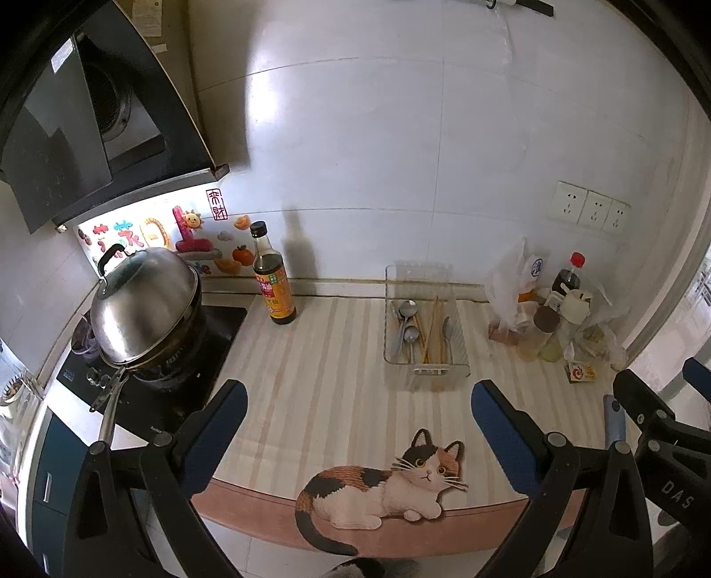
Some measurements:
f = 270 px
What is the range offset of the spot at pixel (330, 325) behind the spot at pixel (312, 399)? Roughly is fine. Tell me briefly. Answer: 12 centimetres more distance.
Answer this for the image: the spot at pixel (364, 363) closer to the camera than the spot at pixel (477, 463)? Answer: no
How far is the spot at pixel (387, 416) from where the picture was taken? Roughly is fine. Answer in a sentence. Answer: I'd estimate 44 centimetres.
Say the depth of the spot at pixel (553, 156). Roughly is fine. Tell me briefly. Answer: Close to 36 centimetres.
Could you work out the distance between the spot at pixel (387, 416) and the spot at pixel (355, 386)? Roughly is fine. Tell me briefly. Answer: About 8 centimetres.
